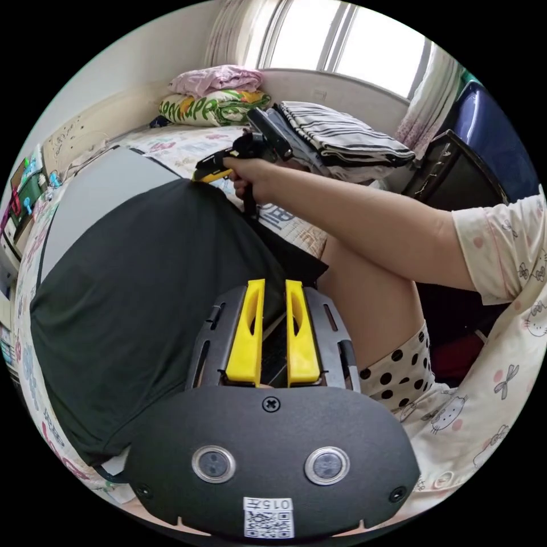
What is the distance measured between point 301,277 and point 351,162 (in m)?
0.33

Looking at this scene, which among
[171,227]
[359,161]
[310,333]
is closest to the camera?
[310,333]

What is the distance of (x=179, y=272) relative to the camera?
0.18 m

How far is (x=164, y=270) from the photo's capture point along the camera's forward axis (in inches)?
7.02

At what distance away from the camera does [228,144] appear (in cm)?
52.3

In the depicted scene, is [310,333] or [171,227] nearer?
[310,333]

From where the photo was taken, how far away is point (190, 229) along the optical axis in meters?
0.21

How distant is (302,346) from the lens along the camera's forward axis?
0.238 ft

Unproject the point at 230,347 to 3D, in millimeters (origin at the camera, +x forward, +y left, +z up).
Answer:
(71, 21, -32)

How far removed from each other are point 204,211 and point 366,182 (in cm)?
48.6

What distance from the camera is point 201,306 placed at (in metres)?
0.17

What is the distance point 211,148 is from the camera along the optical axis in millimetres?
479

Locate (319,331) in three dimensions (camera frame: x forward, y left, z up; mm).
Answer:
(79, -23, -27)

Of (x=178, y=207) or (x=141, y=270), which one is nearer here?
(x=141, y=270)

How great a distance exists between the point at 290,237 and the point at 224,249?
12.8 centimetres

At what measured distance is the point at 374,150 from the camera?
27.0 cm

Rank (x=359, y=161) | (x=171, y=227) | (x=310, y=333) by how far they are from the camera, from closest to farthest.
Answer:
(x=310, y=333)
(x=171, y=227)
(x=359, y=161)

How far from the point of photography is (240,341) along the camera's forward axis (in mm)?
75

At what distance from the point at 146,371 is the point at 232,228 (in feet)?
0.71

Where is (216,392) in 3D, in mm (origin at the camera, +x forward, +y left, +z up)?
(48, 21, -41)

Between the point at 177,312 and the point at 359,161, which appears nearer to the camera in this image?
the point at 177,312

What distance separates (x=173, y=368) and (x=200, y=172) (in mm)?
321

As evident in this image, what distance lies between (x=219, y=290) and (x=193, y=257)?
0.201 ft
